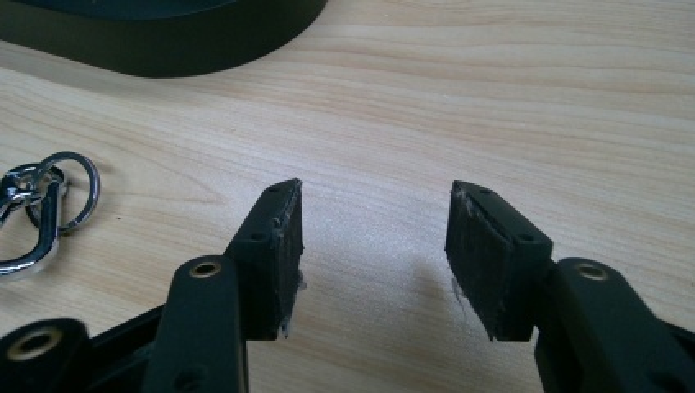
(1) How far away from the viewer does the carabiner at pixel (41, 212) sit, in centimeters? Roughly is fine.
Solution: 12 cm
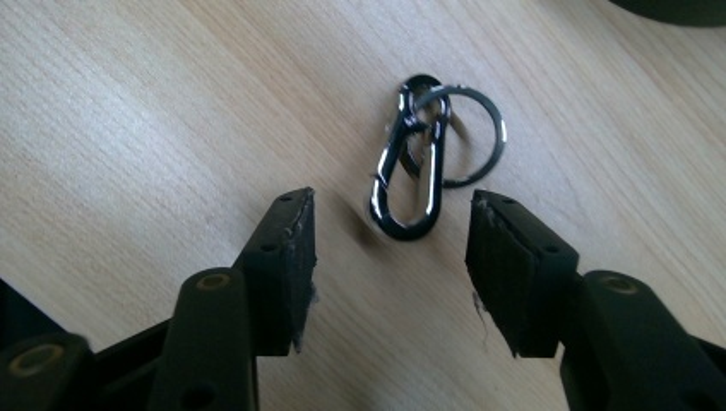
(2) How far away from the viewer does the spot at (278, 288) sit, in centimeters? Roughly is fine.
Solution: 7 cm
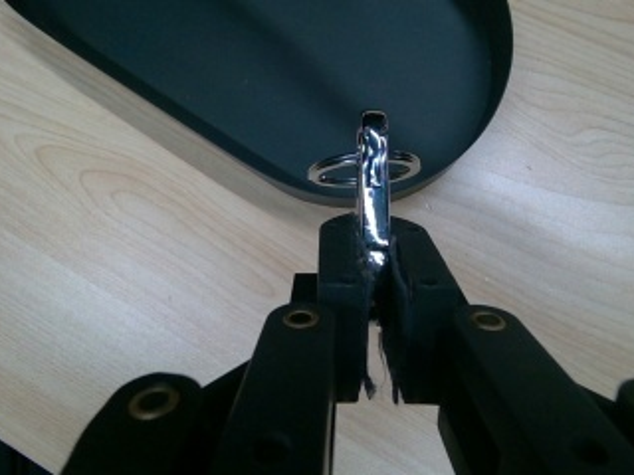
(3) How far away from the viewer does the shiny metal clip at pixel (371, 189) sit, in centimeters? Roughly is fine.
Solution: 9 cm
